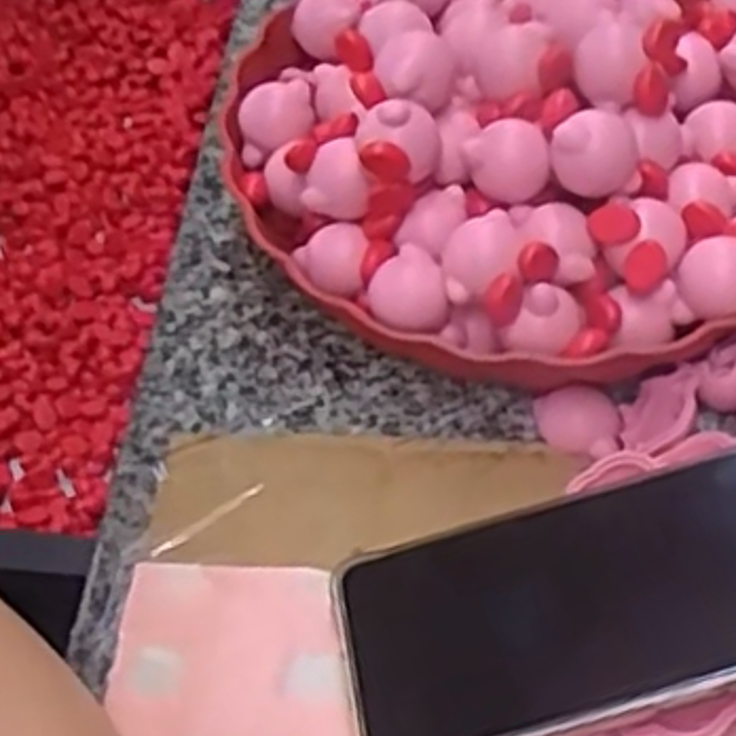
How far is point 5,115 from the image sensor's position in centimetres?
88.8

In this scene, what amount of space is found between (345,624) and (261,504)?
0.184 ft

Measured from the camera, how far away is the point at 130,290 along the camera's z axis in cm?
80.0

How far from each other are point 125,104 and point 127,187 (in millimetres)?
82

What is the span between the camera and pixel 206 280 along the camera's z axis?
493 millimetres

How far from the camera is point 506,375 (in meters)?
0.417

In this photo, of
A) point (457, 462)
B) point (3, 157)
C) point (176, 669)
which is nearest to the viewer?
point (176, 669)

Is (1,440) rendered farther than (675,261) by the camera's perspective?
Yes

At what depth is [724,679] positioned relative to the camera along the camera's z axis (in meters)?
0.342

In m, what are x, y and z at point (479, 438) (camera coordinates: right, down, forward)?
(0.040, 0.025, 0.441)

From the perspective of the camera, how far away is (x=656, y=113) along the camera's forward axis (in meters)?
0.434

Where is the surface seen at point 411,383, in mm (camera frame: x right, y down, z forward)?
(16, 6, 457)

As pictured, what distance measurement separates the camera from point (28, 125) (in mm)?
884

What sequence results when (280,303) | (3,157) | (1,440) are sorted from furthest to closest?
(3,157), (1,440), (280,303)

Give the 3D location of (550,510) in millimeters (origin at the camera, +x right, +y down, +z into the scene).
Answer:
(58, 46, 395)

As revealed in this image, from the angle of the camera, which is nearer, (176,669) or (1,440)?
(176,669)

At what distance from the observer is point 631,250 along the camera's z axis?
418 mm

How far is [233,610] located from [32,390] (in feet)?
1.269

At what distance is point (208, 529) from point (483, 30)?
202mm

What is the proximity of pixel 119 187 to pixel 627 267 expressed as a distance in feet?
1.662

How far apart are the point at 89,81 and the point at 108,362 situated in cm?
25.7

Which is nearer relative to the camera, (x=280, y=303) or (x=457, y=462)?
(x=457, y=462)

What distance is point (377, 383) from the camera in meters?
0.459
